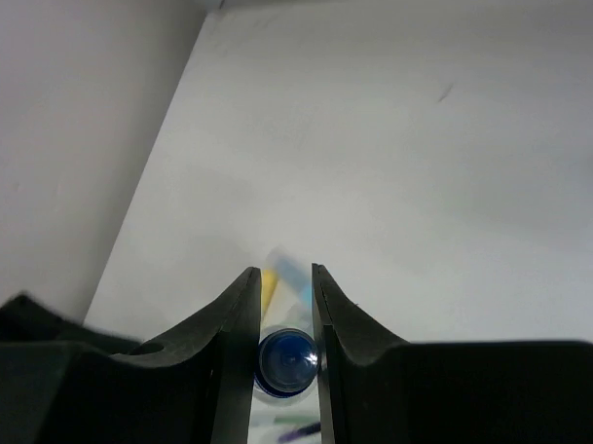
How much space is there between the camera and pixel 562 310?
0.273m

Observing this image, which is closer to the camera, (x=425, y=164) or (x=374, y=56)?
(x=425, y=164)

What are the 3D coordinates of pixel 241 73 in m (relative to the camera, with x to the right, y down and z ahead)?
(-0.086, -0.234, 0.608)

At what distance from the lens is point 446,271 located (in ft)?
1.089

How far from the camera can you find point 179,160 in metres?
0.663

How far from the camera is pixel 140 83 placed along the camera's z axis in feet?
2.443

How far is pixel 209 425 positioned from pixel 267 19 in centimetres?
63.7

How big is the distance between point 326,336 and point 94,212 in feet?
2.554

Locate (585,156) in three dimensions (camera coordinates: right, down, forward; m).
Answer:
(0.219, -0.050, 0.286)

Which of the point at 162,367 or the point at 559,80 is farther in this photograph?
the point at 559,80

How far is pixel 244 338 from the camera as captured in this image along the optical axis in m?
0.104

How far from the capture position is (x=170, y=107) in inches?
28.78

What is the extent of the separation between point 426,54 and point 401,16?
6.8 cm

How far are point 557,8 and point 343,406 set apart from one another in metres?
0.406

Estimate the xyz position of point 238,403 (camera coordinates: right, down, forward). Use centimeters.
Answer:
(-1.4, 4.5, 9.4)

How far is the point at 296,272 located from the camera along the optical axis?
1.438 feet

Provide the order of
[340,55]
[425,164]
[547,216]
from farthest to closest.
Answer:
[340,55]
[425,164]
[547,216]

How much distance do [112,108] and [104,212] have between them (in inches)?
7.95

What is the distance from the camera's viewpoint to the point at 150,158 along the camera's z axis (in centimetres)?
73.3

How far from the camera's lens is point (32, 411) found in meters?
0.031

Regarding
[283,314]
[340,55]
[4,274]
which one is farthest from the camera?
[4,274]

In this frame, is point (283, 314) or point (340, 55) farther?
point (340, 55)

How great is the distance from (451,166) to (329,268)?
158 millimetres
